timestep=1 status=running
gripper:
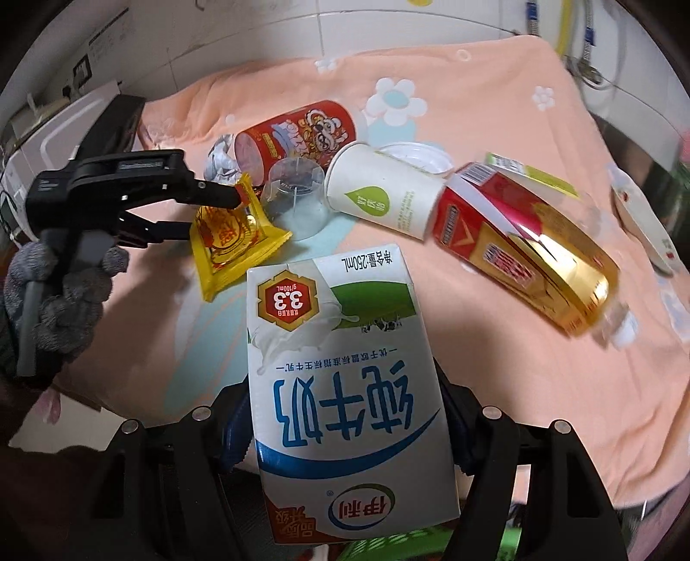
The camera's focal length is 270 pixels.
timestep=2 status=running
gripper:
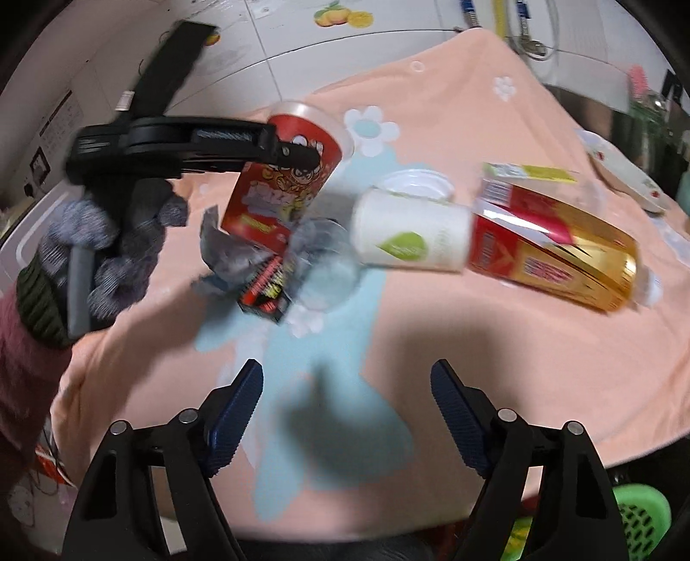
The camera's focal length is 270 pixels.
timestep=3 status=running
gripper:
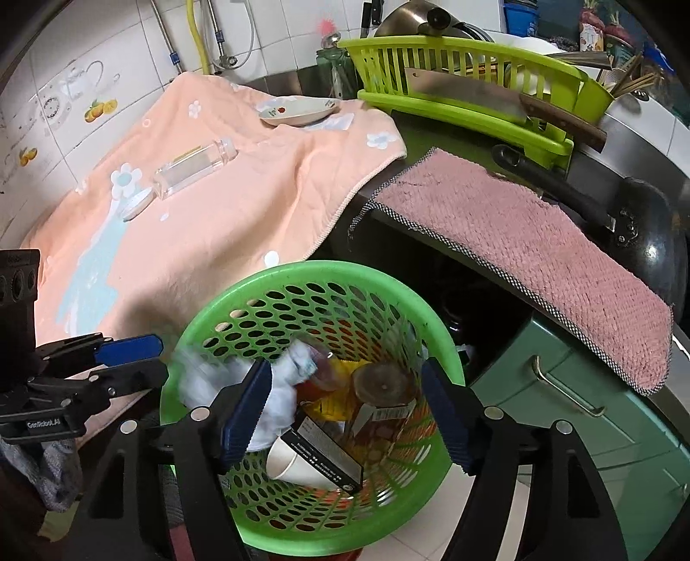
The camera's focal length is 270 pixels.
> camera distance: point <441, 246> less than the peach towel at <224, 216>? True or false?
true
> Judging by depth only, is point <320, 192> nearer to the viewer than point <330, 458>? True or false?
false
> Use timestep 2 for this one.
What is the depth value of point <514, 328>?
The depth at point <514, 328> is 0.161 meters.
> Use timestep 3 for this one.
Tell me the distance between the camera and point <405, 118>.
Point <405, 118> sits 0.417 meters from the camera.
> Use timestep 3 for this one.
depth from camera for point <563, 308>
The distance from the camera to point <563, 308> is 0.166 meters.
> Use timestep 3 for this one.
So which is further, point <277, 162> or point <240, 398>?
Between point <277, 162> and point <240, 398>, the one lying at greater depth is point <277, 162>.
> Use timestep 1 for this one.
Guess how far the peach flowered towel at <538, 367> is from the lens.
In camera coordinates, the peach flowered towel at <538, 367> has a depth of 0.138 meters.
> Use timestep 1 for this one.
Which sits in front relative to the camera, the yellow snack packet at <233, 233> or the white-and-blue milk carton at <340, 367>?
Of the yellow snack packet at <233, 233> and the white-and-blue milk carton at <340, 367>, the lower depth value goes to the white-and-blue milk carton.
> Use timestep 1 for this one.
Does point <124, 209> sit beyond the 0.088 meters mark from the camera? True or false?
true
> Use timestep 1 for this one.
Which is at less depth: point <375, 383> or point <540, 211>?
When point <375, 383> and point <540, 211> are compared by distance to the camera, the closer is point <375, 383>.
